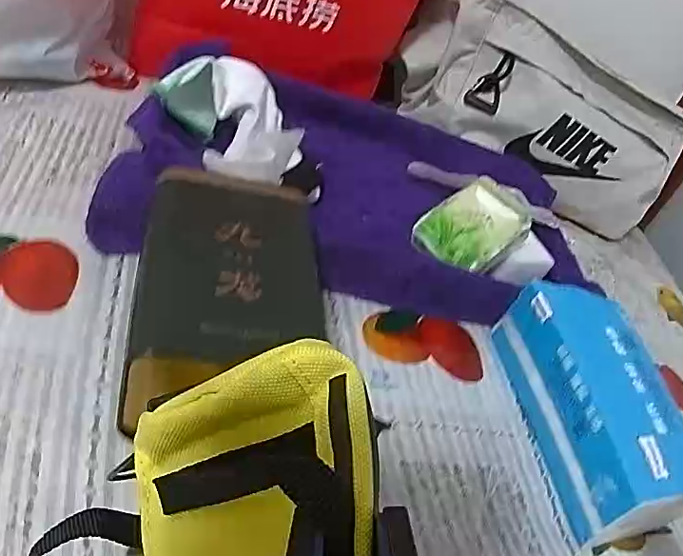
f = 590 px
Camera-to-woven yellow pouch at (x=253, y=477) range, in centimetres? Answer: 12.0 centimetres
Can you tell me whether the point at (x=624, y=61) or the point at (x=506, y=118) is closer to the camera? Answer: the point at (x=506, y=118)
Does the point at (x=621, y=399) appear deeper in the image than the point at (x=421, y=282)? Reply YES or NO. Answer: NO
If you measured from the camera, would the point at (x=531, y=546) or the point at (x=359, y=146) be closer? Answer: the point at (x=531, y=546)
i need the depth for the point at (x=55, y=125)
Report lengths in centimetres. Answer: 37.1 centimetres
